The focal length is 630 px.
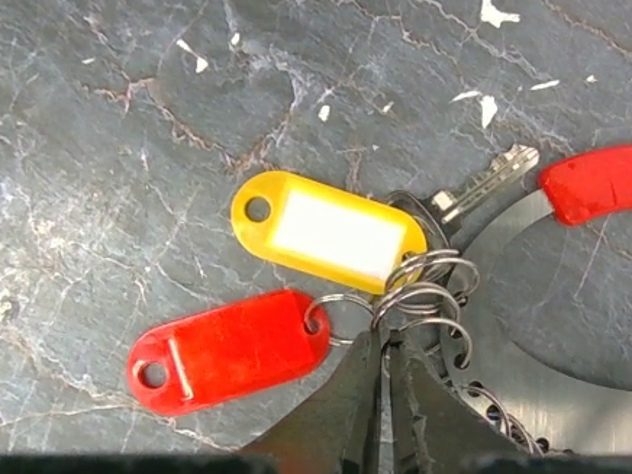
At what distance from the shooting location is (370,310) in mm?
157

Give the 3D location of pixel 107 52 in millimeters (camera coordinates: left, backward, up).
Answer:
(48, -156, 43)

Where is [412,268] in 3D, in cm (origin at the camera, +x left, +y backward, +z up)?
(-2.4, -15.4, -0.8)

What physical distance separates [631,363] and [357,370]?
93 mm

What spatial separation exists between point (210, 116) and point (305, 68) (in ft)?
0.085

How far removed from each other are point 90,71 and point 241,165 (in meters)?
0.040

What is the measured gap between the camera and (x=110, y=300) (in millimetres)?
155

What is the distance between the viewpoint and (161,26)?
0.514 feet

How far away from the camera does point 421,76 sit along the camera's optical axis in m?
0.160

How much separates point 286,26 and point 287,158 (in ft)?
0.106

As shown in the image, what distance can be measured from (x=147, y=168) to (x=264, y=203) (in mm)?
29

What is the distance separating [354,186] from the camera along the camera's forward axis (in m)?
0.159

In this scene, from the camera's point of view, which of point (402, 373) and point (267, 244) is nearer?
point (402, 373)

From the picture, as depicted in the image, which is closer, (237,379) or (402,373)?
(402,373)

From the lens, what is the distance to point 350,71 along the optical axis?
6.26 inches

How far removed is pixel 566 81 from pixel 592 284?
5.5 centimetres

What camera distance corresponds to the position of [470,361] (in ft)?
0.515

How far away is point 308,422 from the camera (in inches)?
3.52

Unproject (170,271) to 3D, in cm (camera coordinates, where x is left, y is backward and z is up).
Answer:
(3.4, -15.6, -0.9)

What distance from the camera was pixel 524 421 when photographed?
15.8cm
